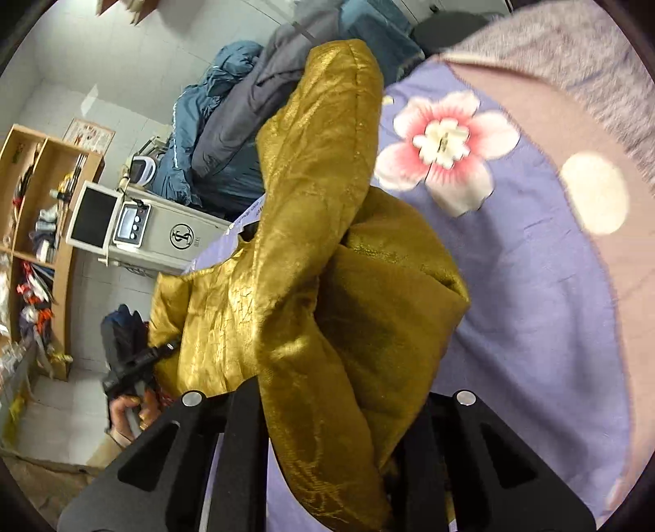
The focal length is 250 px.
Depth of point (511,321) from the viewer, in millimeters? About 166 mm from the camera.
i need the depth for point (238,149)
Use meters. 0.970 m from the camera.
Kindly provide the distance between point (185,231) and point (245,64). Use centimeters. They're about 92.5 cm apart.
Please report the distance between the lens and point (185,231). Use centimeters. Around 119.9 cm.
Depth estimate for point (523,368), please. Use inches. Depth: 5.8 in.
